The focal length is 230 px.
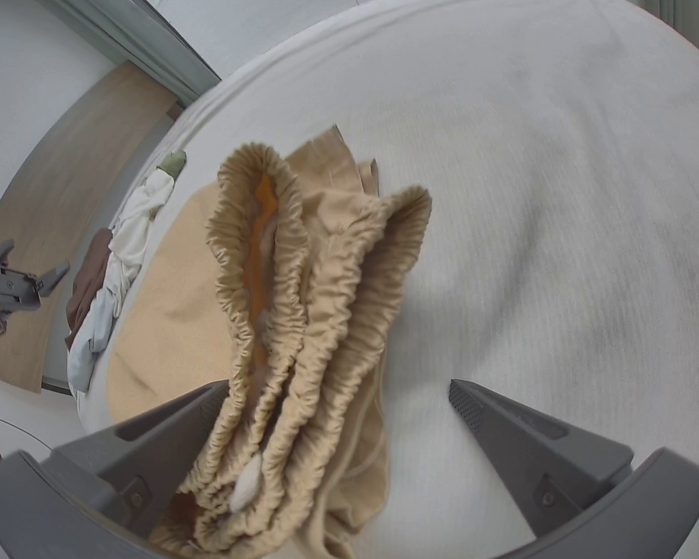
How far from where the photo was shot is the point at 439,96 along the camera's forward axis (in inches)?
5.79

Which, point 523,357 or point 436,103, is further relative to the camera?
point 436,103

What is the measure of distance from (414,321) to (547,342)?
5.7cm

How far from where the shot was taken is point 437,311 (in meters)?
0.100

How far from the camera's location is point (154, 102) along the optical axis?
76.3 cm

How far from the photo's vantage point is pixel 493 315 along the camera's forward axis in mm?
88

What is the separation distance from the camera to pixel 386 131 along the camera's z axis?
0.156 metres

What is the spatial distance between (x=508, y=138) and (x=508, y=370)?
12.7 centimetres

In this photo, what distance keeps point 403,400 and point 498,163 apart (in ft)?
0.426

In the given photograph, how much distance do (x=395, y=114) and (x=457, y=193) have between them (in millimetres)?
98

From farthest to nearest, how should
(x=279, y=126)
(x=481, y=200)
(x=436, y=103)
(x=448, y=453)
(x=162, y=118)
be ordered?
(x=162, y=118) > (x=279, y=126) > (x=436, y=103) > (x=481, y=200) > (x=448, y=453)

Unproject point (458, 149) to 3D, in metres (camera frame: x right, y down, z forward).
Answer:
(0.066, -0.077, 0.122)

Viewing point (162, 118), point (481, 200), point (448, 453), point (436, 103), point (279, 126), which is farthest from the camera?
point (162, 118)

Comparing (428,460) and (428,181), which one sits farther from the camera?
(428,181)

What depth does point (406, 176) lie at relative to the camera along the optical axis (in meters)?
0.133

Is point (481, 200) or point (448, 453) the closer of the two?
point (448, 453)

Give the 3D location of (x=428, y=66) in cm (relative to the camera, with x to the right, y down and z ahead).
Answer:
(8.0, -20.8, 17.1)

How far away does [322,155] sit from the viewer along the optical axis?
0.147 metres

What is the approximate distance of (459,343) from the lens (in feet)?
0.299

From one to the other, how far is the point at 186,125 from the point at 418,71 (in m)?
0.811

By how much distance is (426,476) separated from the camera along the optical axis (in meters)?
0.077

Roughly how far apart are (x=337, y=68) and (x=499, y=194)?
11.91 inches

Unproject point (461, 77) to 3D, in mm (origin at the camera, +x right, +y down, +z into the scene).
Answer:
(98, -171, 147)
